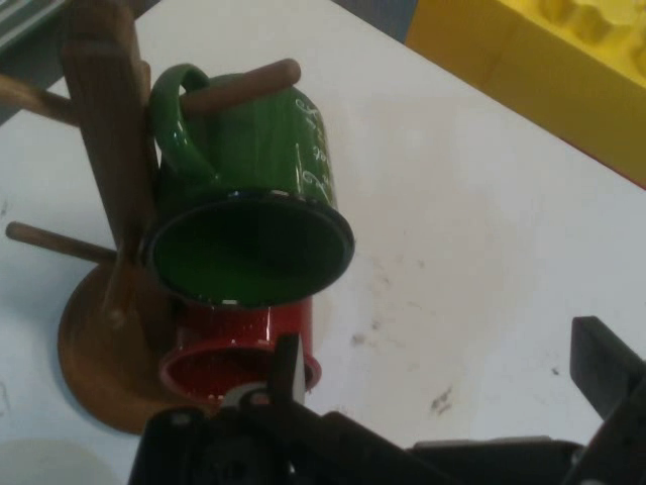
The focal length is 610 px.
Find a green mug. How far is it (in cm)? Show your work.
Location: (251, 201)
Opposite edges: (157, 183), (334, 190)
Apparent span = √((334 − 157)² + (190 − 183)²) = 177 px
Physical span ≈ 7.4 cm
Distance = focal length × physical span / apparent span = 610 × 7.4 / 177 = 25.5 cm
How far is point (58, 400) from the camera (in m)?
0.44
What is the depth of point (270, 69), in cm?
21.9
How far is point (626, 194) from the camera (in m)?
0.61
